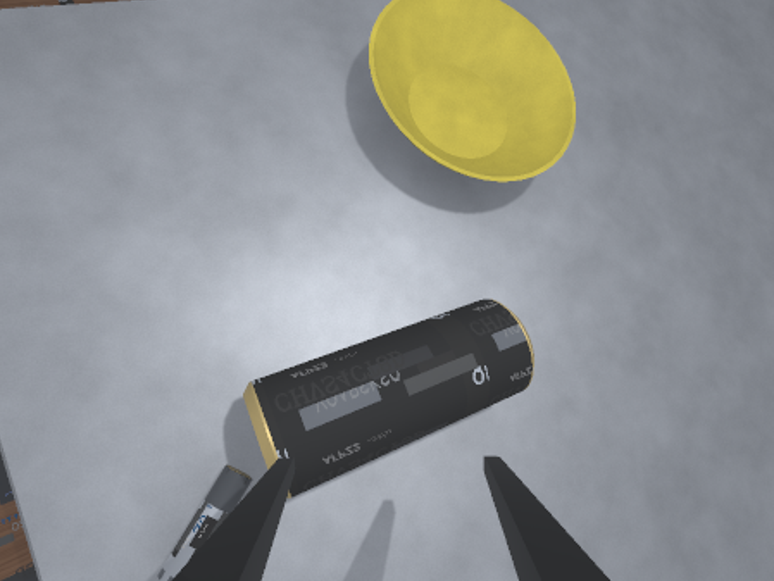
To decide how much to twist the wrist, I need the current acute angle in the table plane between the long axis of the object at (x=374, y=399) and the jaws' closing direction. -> 22°
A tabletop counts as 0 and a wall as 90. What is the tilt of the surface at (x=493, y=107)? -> 1°
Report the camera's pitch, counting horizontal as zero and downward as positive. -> 66°
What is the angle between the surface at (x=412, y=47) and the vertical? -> 51°
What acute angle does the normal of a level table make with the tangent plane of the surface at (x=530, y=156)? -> 47°
